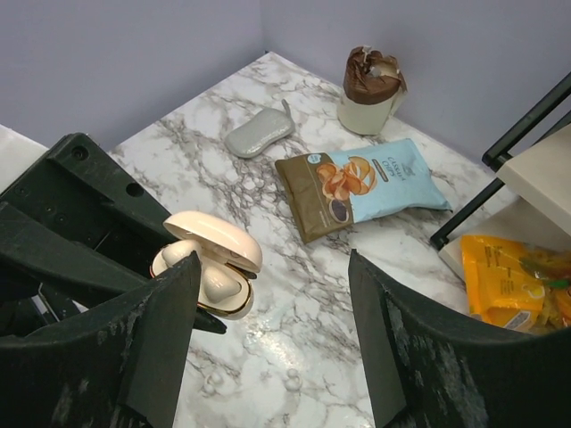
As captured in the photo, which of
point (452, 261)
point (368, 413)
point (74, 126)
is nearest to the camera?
point (368, 413)

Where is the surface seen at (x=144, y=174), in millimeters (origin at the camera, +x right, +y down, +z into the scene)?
(-292, -84, 709)

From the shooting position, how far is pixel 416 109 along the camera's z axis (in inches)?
28.96

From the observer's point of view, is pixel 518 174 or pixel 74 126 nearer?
pixel 518 174

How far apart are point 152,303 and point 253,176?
0.61 m

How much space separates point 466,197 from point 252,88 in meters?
0.54

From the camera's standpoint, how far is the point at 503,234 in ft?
1.90

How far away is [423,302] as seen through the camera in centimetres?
9.2

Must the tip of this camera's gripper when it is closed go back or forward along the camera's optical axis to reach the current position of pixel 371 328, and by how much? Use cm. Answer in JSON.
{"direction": "back", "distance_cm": 4.0}

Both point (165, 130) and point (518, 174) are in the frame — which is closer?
point (518, 174)

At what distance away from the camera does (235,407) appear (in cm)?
47.6

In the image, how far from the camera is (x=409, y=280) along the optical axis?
569 millimetres

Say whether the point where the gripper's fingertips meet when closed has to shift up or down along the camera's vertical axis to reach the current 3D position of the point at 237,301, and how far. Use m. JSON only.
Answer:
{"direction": "down", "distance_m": 0.022}

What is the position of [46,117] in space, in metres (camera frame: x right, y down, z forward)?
(-0.451, -0.185, 0.648)

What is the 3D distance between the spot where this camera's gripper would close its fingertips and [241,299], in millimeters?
34

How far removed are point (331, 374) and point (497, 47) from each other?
568 millimetres

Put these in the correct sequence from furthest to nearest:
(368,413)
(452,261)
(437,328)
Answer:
(452,261), (368,413), (437,328)

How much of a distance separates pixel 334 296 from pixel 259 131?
381mm

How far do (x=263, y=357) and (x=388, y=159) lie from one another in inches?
16.24

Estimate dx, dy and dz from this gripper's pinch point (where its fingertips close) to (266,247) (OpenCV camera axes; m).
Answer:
(-0.031, 0.035, 0.461)

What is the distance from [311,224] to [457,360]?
54.0cm

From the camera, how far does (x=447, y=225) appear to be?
577 millimetres

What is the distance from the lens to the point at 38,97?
0.62m

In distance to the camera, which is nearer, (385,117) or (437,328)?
(437,328)

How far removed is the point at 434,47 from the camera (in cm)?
62.5

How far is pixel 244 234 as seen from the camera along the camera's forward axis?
6.57 inches

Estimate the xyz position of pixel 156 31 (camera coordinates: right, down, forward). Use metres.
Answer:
(-0.269, -0.378, 0.711)
